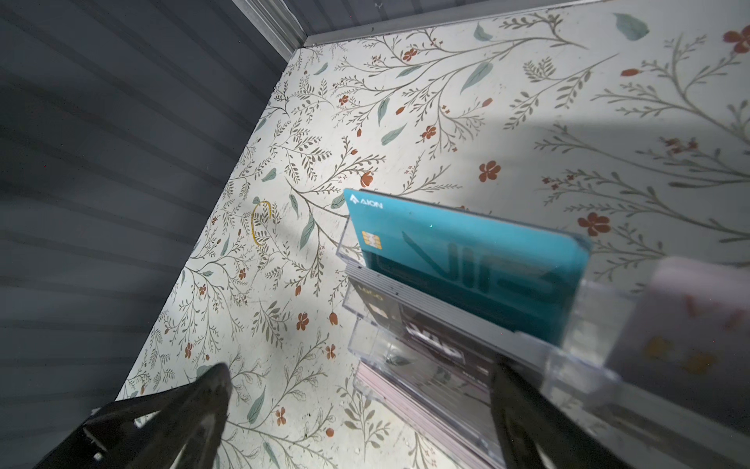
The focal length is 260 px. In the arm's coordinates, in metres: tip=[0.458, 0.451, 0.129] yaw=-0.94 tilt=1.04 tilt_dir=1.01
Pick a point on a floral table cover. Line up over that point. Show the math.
Floral table cover: pixel (571, 118)
Spot straight below the gripper: (447, 373)
Error right in the image ≈ 0.114 m
Error up in the image ≈ 0.152 m
Image right, in the arm's axes = (cos(yaw), sin(yaw)) = (cos(-0.94), sin(-0.94)) = (0.590, -0.808)
Image up, in the arm's axes = (-sin(yaw), cos(yaw)) = (0.808, 0.590)
Move = error right · image right + error up · image up = 0.114 · (0.590, -0.808) + 0.152 · (0.808, 0.590) = (0.190, -0.002) m
Goal = tip + move = (0.458, 0.451) + (0.190, -0.002) = (0.648, 0.449) m
Length of the move = √(0.190² + (-0.002)²) = 0.190 m
Lined up before the move (within 0.02 m)? 0.190 ≥ 0.02, so no
